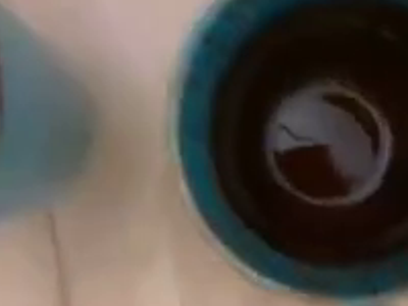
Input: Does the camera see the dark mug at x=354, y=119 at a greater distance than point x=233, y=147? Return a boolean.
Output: True
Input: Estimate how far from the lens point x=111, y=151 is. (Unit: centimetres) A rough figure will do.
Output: Measured from the camera, point x=111, y=151 is 30 centimetres away.
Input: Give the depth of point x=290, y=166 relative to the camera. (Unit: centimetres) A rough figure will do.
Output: Looking through the camera, point x=290, y=166 is about 28 centimetres away.
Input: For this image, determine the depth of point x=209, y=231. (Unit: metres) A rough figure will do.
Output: The distance between the lens and point x=209, y=231 is 0.18 metres.
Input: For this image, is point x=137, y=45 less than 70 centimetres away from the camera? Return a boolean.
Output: True
